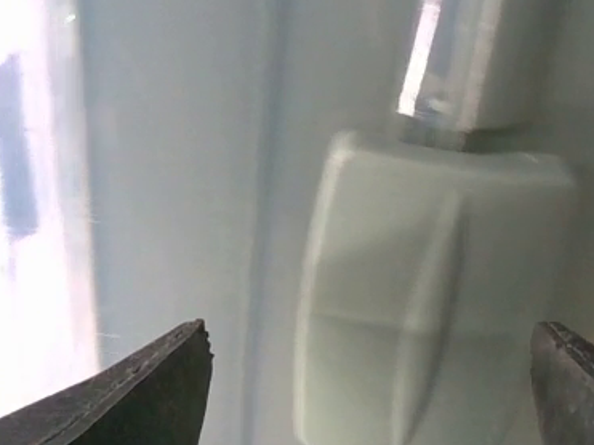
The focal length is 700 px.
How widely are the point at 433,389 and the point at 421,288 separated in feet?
0.102

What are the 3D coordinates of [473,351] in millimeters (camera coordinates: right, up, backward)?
(44, -32, -169)

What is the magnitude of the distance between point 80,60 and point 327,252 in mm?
75

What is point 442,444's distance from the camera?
7.20 inches

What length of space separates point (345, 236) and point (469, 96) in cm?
4.3

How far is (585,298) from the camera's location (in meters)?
0.193

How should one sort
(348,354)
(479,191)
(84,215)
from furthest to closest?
1. (84,215)
2. (348,354)
3. (479,191)

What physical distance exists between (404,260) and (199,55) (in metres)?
0.069

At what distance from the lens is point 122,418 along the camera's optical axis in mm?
101

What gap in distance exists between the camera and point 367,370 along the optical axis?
17.3cm

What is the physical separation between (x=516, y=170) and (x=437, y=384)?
0.193 ft

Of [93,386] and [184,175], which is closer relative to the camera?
[93,386]

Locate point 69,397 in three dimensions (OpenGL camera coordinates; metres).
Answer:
(-0.032, -0.025, -0.103)

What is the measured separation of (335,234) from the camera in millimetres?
161

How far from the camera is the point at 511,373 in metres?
0.173

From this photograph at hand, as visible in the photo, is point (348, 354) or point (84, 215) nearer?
point (348, 354)

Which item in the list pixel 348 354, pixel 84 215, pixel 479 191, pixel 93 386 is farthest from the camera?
pixel 84 215

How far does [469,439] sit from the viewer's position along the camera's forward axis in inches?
7.19

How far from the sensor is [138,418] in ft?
0.354

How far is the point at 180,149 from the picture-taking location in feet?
0.601

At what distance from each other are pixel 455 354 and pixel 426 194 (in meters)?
0.044

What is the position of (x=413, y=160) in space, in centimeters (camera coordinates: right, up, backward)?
(2.6, 1.4, -15.2)
